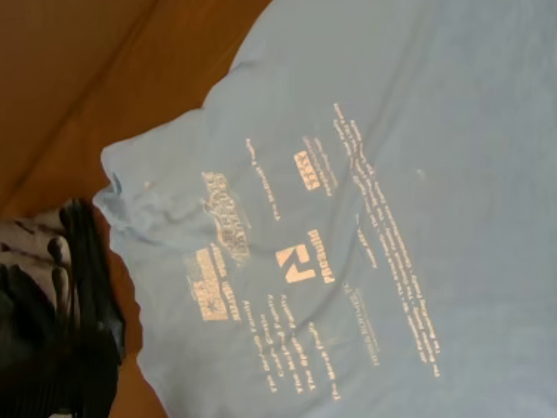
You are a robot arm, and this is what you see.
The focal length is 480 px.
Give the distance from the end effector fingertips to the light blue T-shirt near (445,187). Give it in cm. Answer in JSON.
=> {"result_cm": 32.4}
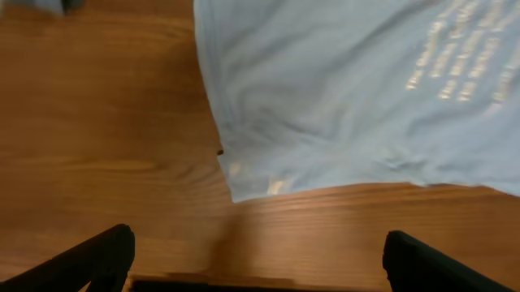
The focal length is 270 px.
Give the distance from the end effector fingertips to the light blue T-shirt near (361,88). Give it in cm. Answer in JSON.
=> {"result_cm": 23.7}
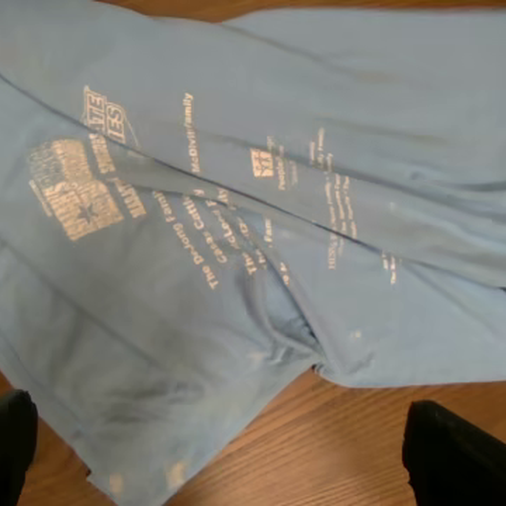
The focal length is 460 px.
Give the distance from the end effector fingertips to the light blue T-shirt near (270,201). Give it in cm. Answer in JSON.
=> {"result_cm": 33.8}
